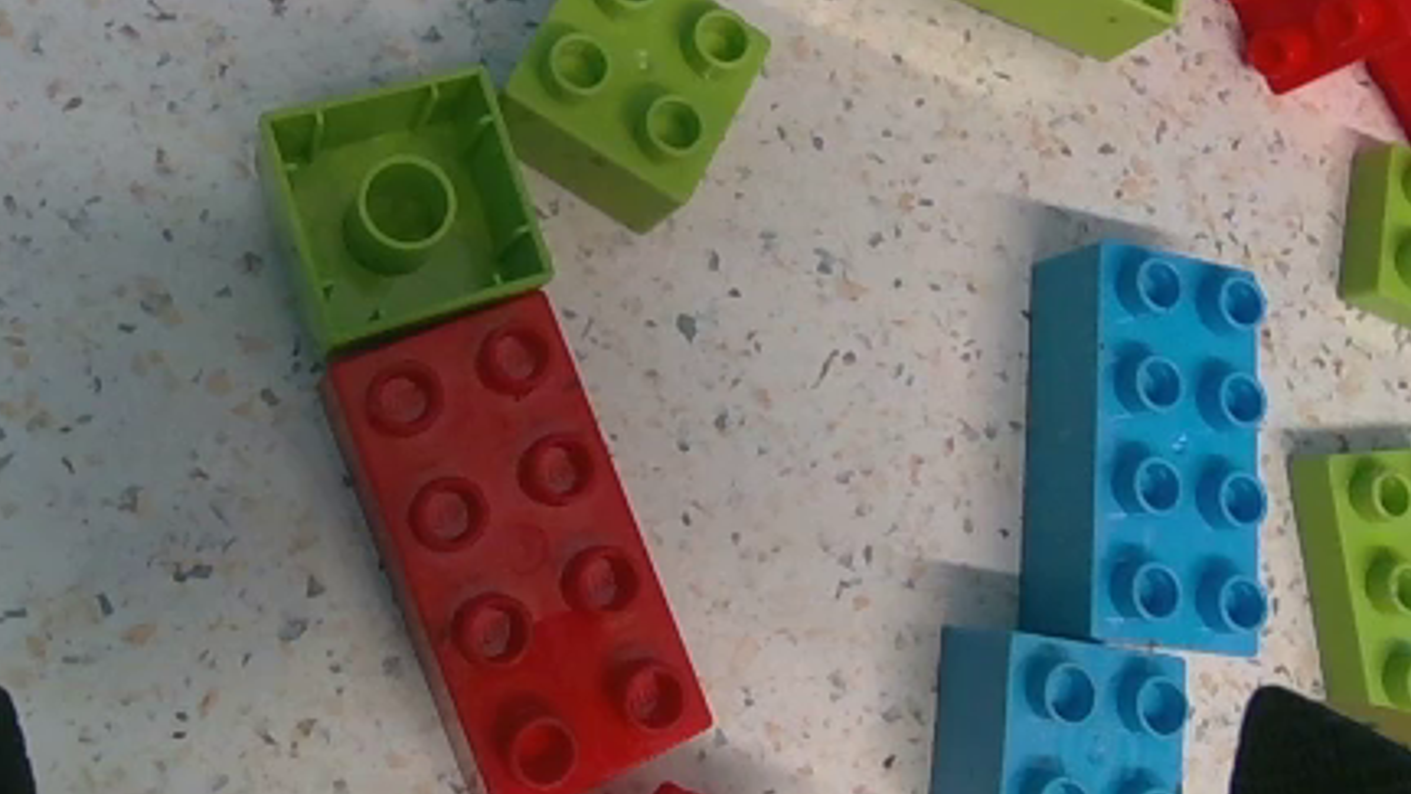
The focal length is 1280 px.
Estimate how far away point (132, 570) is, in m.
0.170
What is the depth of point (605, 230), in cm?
20.1
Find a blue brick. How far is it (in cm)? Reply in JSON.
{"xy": [1148, 403], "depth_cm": 19.6}
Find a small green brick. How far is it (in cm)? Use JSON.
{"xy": [625, 93], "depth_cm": 18.5}
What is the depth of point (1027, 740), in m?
0.184
